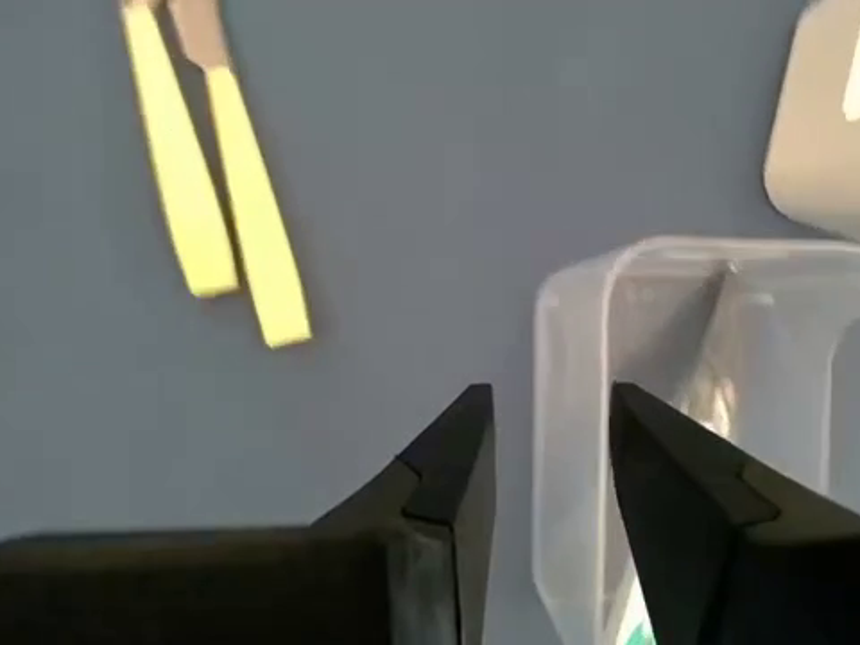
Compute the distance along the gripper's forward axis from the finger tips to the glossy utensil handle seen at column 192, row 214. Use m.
Approximately 0.129 m.

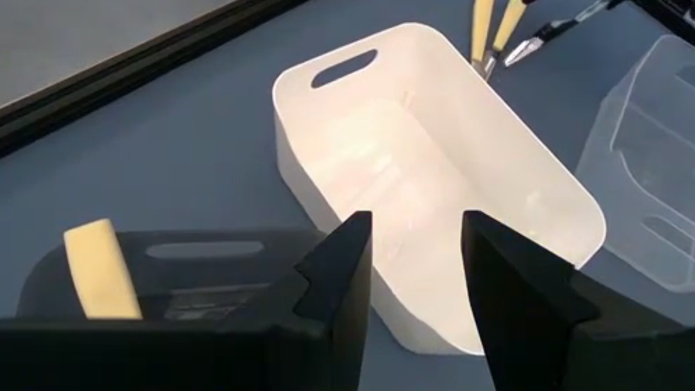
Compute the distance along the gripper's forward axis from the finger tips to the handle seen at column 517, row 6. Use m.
Approximately 0.410 m.

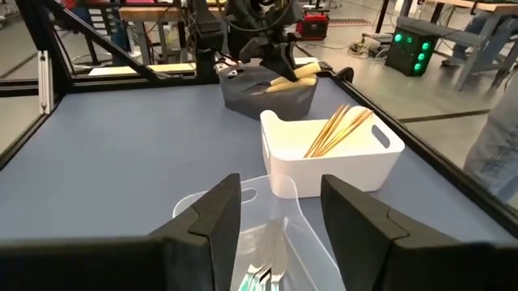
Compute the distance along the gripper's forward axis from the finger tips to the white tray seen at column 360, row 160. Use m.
Approximately 0.232 m.

